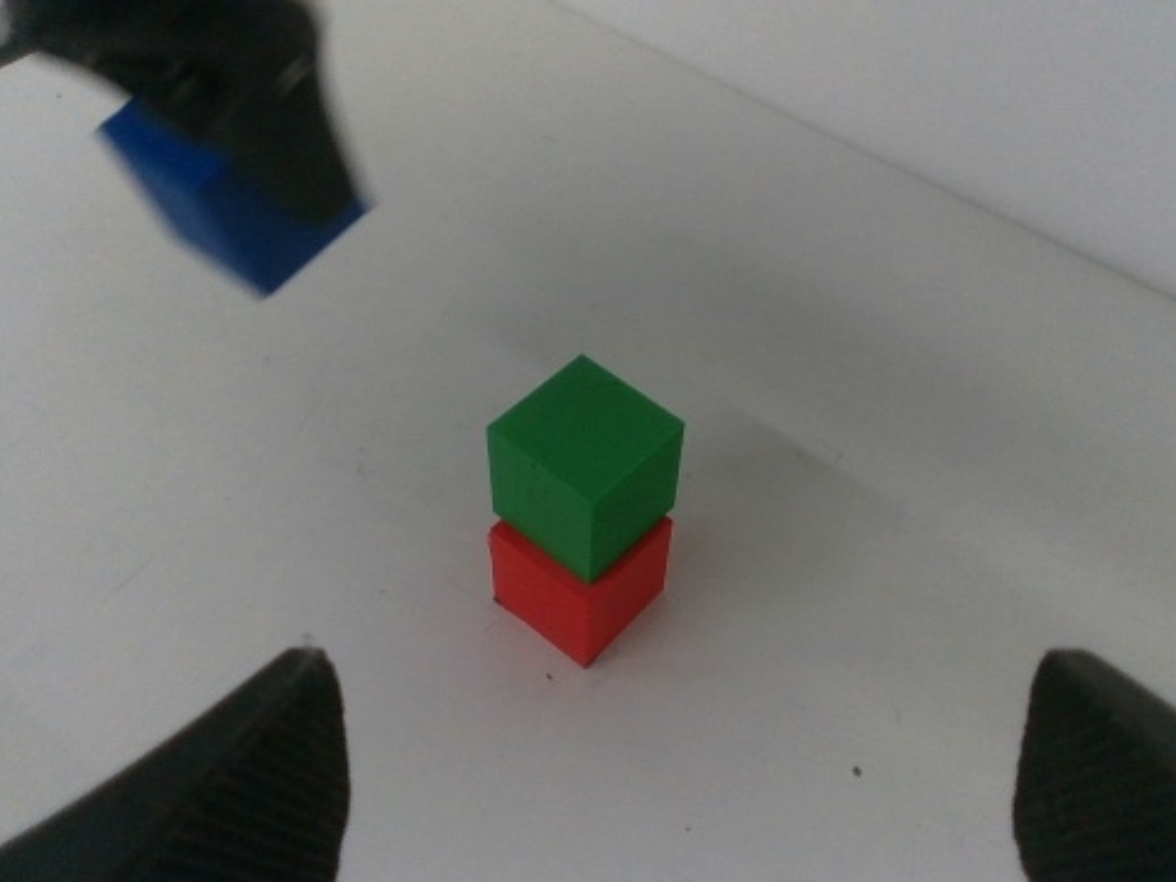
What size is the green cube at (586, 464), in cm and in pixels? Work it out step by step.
Real size ≈ 6.8 cm
Endpoints: (512, 408), (658, 520)
Size in pixels = √((658 - 512)² + (520 - 408)²) = 184 px
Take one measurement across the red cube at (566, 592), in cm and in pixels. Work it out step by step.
Real size ≈ 6.6 cm
Endpoints: (495, 595), (659, 590)
Size in pixels = √((659 - 495)² + (595 - 590)²) = 164 px
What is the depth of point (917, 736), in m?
0.428
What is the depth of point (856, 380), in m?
0.542
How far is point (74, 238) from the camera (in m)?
0.568
